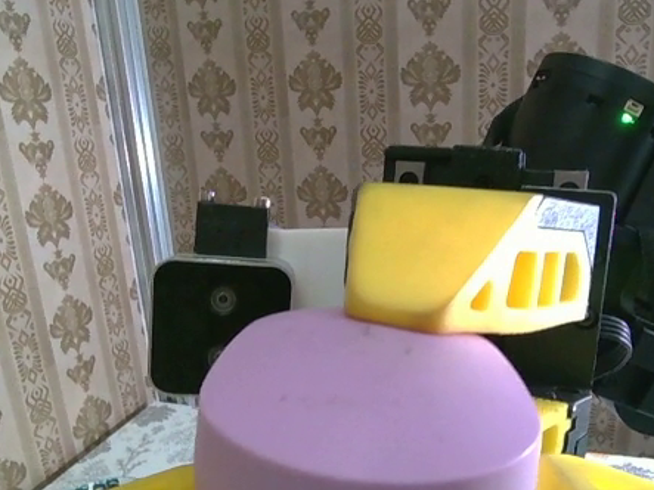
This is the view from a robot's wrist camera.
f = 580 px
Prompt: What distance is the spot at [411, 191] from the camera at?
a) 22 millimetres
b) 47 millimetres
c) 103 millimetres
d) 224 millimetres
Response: c)

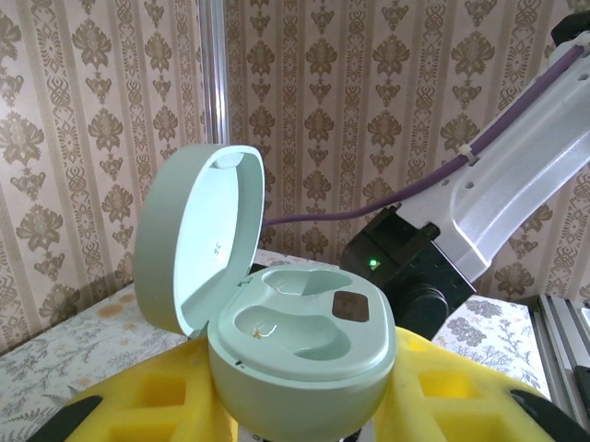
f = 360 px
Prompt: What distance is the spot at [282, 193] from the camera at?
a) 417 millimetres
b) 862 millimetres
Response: b)

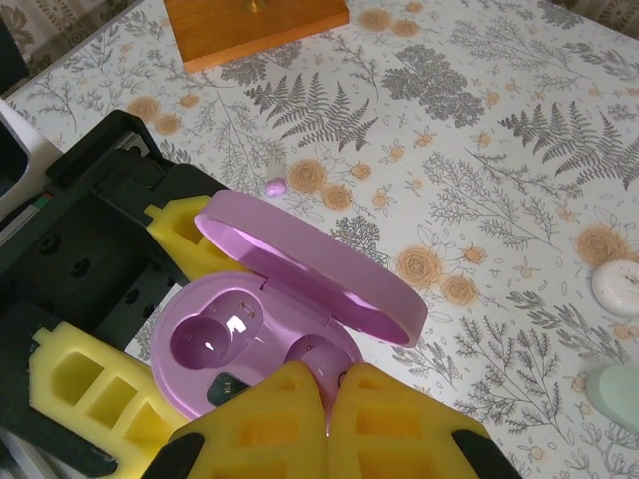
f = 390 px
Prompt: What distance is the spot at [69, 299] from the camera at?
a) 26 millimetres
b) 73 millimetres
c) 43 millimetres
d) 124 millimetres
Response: d)

